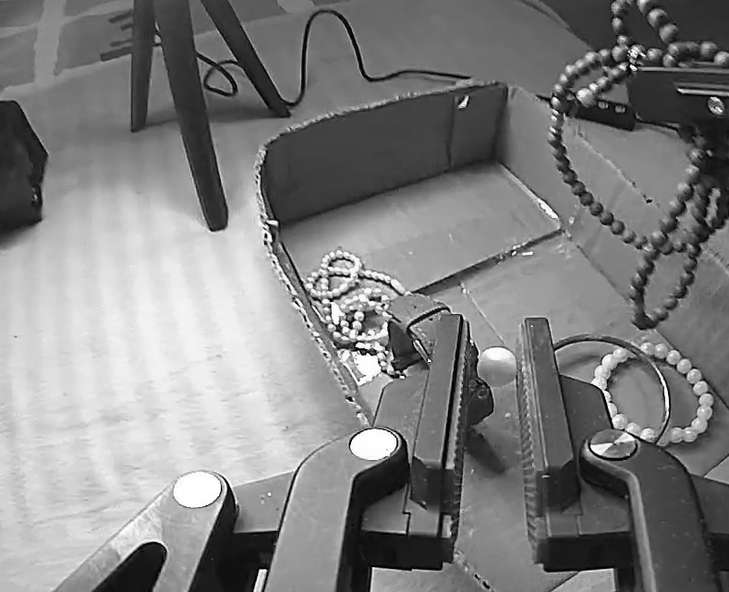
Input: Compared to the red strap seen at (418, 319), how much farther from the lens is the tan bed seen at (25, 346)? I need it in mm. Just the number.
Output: 60
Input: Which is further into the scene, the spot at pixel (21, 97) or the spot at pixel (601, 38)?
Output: spot at pixel (601, 38)
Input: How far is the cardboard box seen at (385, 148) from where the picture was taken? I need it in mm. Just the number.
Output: 326
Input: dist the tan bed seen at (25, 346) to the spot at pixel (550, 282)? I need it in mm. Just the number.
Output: 303
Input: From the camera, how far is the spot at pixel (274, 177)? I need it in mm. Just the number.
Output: 304
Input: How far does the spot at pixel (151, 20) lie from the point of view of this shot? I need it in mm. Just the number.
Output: 321
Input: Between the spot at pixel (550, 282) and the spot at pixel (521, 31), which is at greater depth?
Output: spot at pixel (521, 31)
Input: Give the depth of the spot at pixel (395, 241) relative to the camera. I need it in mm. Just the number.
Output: 322
